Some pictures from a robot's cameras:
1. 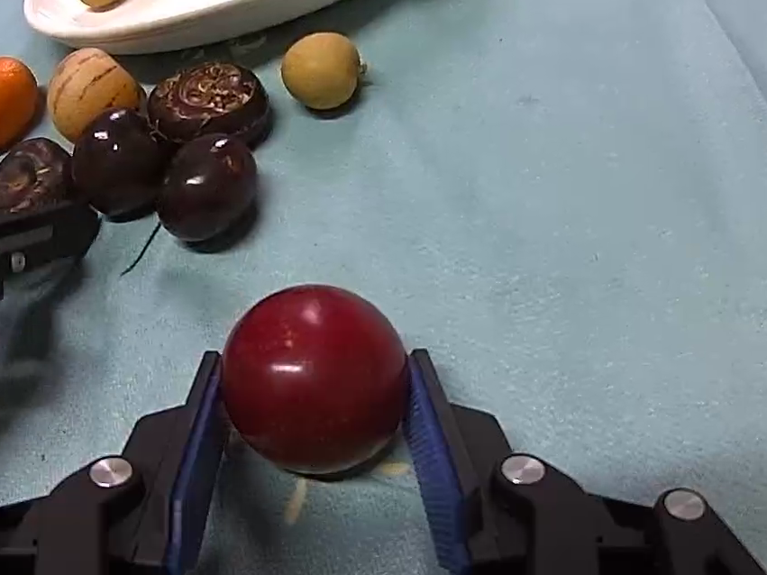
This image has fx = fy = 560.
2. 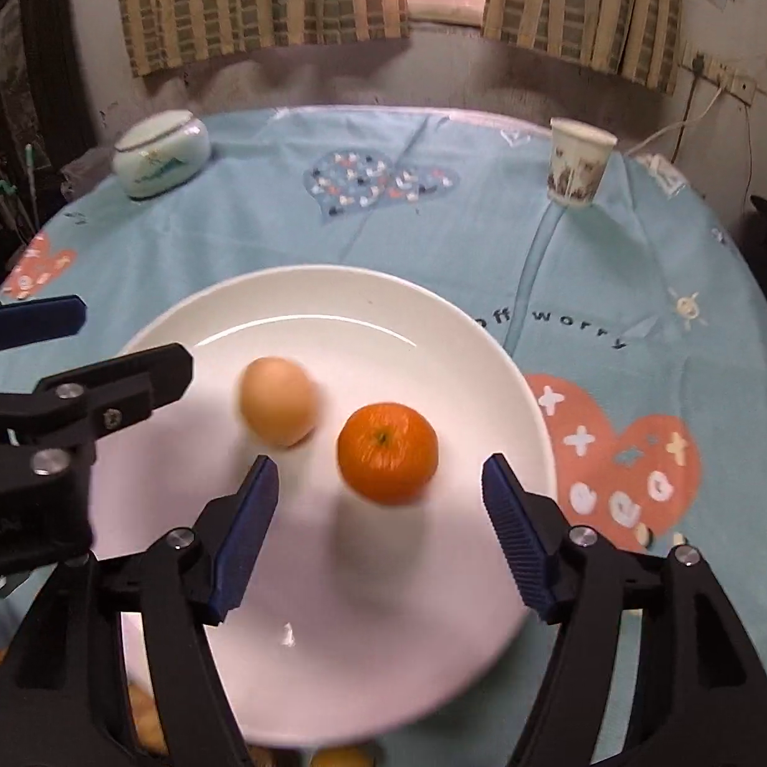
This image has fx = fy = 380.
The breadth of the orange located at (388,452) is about 4.5 centimeters.
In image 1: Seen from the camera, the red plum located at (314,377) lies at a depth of 9.8 centimeters.
